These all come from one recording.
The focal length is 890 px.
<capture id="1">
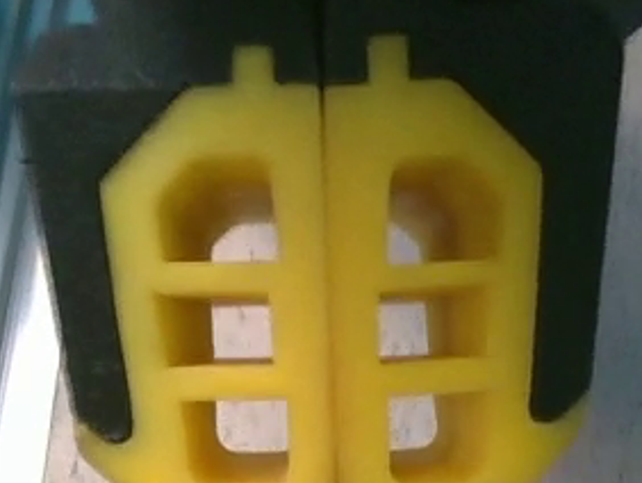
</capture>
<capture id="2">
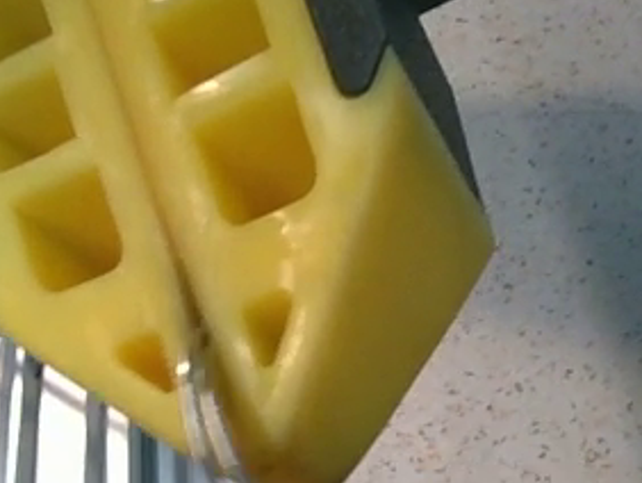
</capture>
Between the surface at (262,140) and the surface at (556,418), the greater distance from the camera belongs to the surface at (556,418).
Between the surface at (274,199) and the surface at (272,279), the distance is 1.2 centimetres.
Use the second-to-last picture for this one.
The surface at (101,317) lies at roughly 8.3 centimetres from the camera.
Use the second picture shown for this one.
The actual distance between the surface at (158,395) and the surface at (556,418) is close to 26.8 centimetres.
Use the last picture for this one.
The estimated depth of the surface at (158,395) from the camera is 8.2 centimetres.
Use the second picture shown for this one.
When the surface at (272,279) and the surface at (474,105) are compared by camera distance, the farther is the surface at (474,105).
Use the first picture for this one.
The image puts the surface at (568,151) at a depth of 8.0 centimetres.
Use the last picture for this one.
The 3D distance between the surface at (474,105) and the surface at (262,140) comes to 36.5 centimetres.
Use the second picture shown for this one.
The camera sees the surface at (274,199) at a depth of 8.9 centimetres.
